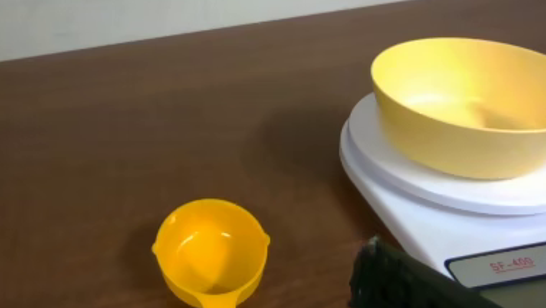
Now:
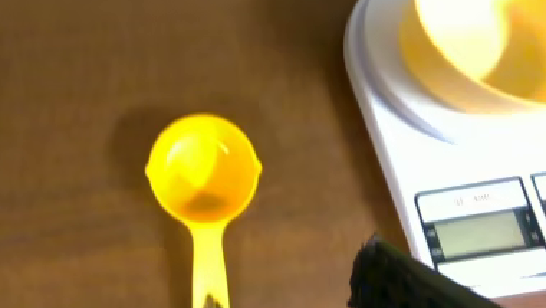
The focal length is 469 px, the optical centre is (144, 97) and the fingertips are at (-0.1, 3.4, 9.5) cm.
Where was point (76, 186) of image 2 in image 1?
[87, 288]
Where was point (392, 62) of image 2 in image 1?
[384, 151]
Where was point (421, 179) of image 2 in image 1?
[448, 247]
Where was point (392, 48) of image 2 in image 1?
[380, 140]
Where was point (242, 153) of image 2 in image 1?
[249, 229]
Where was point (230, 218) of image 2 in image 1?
[243, 289]
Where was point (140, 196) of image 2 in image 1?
[151, 295]
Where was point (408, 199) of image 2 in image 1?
[439, 265]
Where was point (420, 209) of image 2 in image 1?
[455, 275]
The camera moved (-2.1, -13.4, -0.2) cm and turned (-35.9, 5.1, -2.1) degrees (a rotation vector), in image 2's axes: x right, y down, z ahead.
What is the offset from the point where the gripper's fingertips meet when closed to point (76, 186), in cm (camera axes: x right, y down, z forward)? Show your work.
Match in image 1: (87, 288)
Lens distortion: small
Without the rotation = (87, 288) rotated by (35.9, -5.1, 2.1) degrees = (45, -20)
Shift in y = -20 - 186 = -206 px
Pixels from centre = -20 - 97 = -117 px
Depth = (focal length * move down - pixels from centre * move ahead) / shift = (469 * (-13.4) - (-117) * (-0.2)) / (-206) = (-6284.6 - 23.4) / (-206) = -6308 / (-206) = 30.6 cm
Right of the camera = (x - centre x) * depth / focal length = (76 - 144) * 30.6 / 469 = -4.4 cm
Down from the camera = (y - centre y) * depth / focal length = (186 - 97) * 30.6 / 469 = 5.8 cm
From the fingertips = (right, down, depth) - fingertips = (-4.4, 5.8, 30.6) - (-0.1, 3.4, 9.5) = (-4.3, 2.4, 21.1) cm
Would closing now pinch that exact spot? no
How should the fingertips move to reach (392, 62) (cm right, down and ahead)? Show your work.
Match in image 1: (384, 151)
Lens distortion: small
Without the rotation = (384, 151) rotated by (35.9, -5.1, 2.1) degrees = (363, -152)
Shift in y = -152 - 62 = -214 px
Pixels from centre = -152 - 97 = -249 px
Depth = (focal length * move down - pixels from centre * move ahead) / shift = (469 * (-13.4) - (-249) * (-0.2)) / (-214) = (-6284.6 - 49.8) / (-214) = -6334.4 / (-214) = 29.6 cm
Right of the camera = (x - centre x) * depth / focal length = (392 - 144) * 29.6 / 469 = 15.7 cm
Down from the camera = (y - centre y) * depth / focal length = (62 - 97) * 29.6 / 469 = -2.2 cm
From the fingertips = (right, down, depth) - fingertips = (15.7, -2.2, 29.6) - (-0.1, 3.4, 9.5) = (15.8, -5.6, 20.1) cm
Would closing now pinch that exact spot? no
